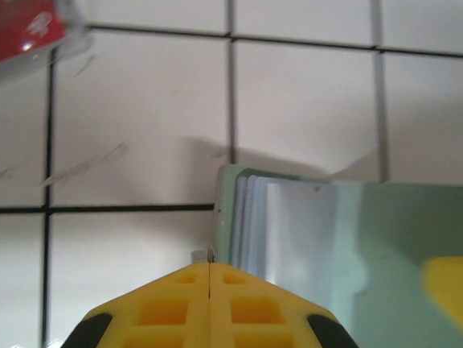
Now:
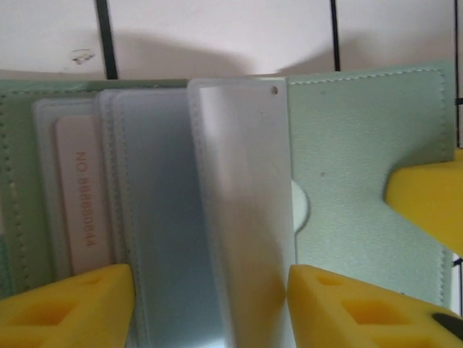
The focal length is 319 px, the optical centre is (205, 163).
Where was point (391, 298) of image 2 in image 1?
on the gripper
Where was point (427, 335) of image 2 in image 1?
on the gripper
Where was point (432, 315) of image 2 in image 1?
on the gripper
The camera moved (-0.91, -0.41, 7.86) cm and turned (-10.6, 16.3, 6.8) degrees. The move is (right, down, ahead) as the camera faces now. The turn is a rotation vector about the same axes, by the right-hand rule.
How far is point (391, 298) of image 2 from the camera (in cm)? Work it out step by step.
Same point in image 1: it moves with the camera, so can't triangulate
Depth by eye ≈ 7.0 cm
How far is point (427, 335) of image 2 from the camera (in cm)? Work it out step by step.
Same point in image 1: it moves with the camera, so can't triangulate
Depth by eye ≈ 5.8 cm
